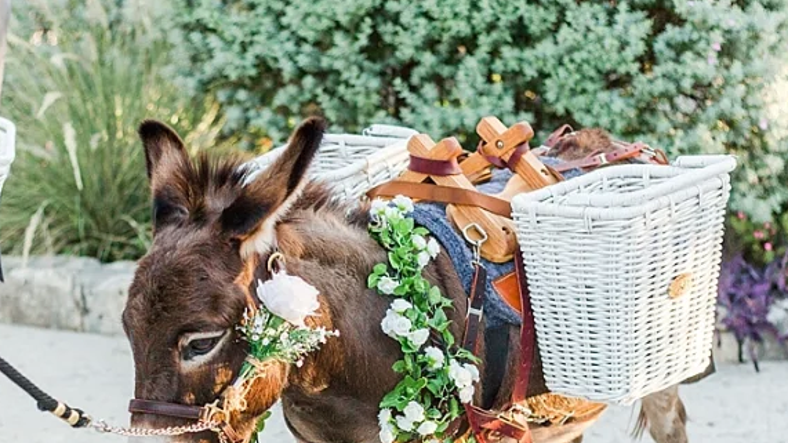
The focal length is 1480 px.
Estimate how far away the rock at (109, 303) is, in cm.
708.6
